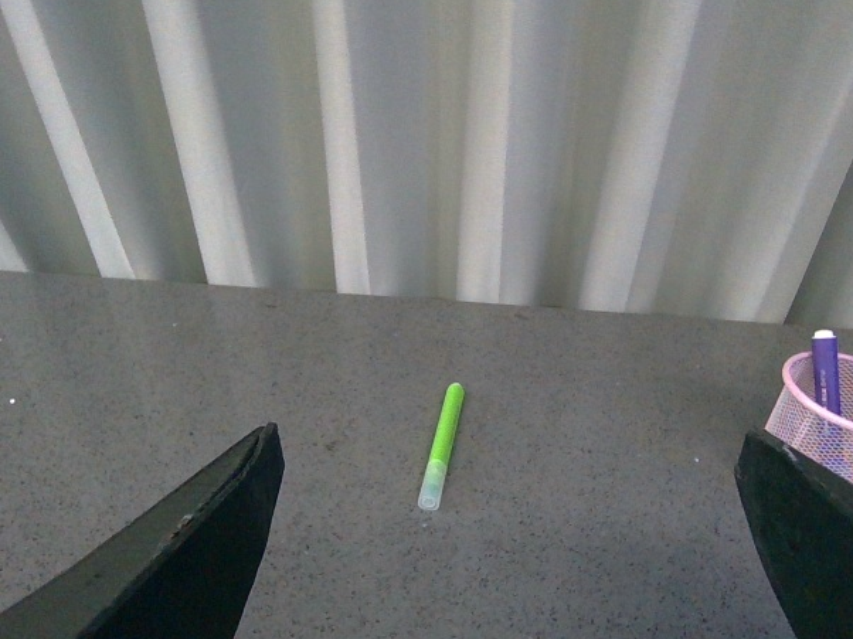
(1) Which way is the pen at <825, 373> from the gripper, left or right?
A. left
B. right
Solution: B
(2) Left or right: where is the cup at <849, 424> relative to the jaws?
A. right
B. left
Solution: A
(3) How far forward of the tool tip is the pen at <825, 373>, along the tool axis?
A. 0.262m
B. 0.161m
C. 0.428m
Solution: A
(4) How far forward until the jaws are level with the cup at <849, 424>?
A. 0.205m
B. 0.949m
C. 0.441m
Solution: A
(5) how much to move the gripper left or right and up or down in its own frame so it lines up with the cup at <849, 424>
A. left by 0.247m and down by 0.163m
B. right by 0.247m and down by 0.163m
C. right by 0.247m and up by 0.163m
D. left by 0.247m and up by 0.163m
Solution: B
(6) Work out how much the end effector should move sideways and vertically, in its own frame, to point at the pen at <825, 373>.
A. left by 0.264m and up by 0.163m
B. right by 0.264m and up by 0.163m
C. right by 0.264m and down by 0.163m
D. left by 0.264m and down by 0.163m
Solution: C
